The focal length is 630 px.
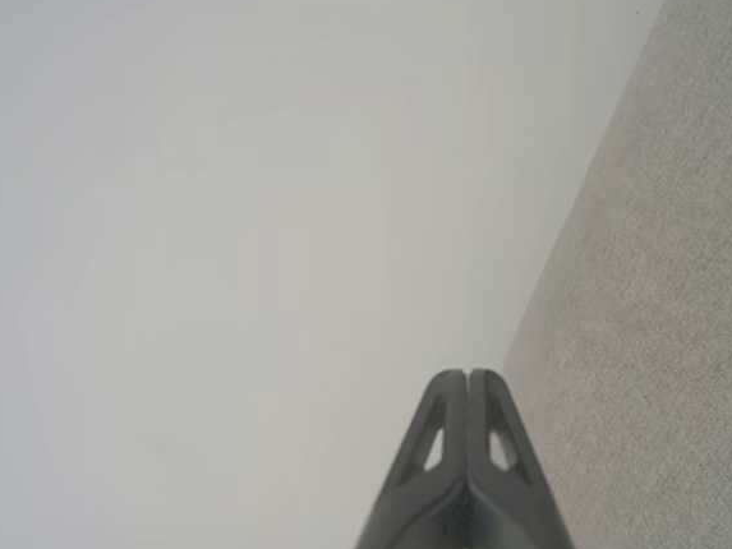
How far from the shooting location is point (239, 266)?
2.060 ft

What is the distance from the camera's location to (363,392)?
70.0 centimetres

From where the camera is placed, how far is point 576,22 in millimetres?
524

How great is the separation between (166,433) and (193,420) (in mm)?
34

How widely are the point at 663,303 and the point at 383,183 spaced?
0.375m

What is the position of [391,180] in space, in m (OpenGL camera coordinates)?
(0.024, 0.087, -0.592)

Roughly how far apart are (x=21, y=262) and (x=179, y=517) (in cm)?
33.8

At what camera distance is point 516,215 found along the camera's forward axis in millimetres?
607

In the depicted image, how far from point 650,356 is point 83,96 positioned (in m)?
0.495

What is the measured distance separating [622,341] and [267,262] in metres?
0.413

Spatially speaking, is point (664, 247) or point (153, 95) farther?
point (153, 95)

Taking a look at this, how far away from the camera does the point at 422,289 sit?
25.36 inches

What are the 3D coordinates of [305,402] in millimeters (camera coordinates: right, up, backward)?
(-63, -138, -692)

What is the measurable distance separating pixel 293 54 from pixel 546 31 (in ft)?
0.709

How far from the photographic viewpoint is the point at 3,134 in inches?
22.21

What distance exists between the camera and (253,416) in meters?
0.704

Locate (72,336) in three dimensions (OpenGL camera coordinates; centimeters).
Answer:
(-28.3, -6.1, -65.7)

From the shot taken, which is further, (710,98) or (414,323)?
(414,323)

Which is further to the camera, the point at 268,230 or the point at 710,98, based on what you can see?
the point at 268,230

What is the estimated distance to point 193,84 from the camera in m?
0.552

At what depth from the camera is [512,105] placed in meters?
0.558
